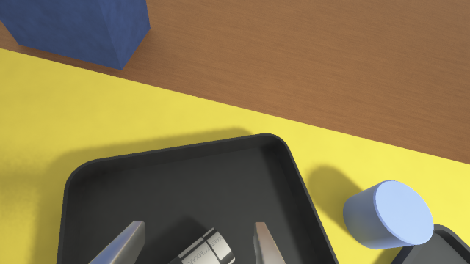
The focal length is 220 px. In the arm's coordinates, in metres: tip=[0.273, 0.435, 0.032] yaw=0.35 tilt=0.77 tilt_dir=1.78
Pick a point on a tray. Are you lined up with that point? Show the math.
Tray: at (194, 202)
Where the gripper would land if it went straight down: (197, 244)
Gap right in the image ~ -0.007 m
Gap up in the image ~ 0.042 m
Image right, in the arm's axes = (cos(yaw), sin(yaw)) = (cos(0.35), sin(0.35)) = (0.939, 0.343)
Image up, in the arm's axes = (-sin(yaw), cos(yaw)) = (-0.343, 0.939)
Move = gap right * image right + gap up * image up = -0.007 * (0.939, 0.343) + 0.042 * (-0.343, 0.939) = (-0.021, 0.037) m
Target = tip + move = (0.273, 0.435) + (-0.021, 0.037) = (0.252, 0.472) m
Distance to move = sqrt((-0.021)**2 + 0.037**2) = 0.043 m
Lined up (within 0.02 m)? 0.043 >= 0.02, so no
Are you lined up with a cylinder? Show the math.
Cylinder: at (388, 216)
Where the gripper would land if it went straight down: (197, 244)
Gap right in the image ~ 0.167 m
Gap up in the image ~ 0.024 m
Image right, in the arm's axes = (cos(yaw), sin(yaw)) = (cos(0.35), sin(0.35)) = (0.939, 0.343)
Image up, in the arm's axes = (-sin(yaw), cos(yaw)) = (-0.343, 0.939)
Move = gap right * image right + gap up * image up = 0.167 * (0.939, 0.343) + 0.024 * (-0.343, 0.939) = (0.149, 0.080) m
Target = tip + move = (0.273, 0.435) + (0.149, 0.080) = (0.422, 0.515) m
Distance to move = sqrt(0.149**2 + 0.080**2) = 0.169 m
Lined up (within 0.02 m)? 0.169 >= 0.02, so no
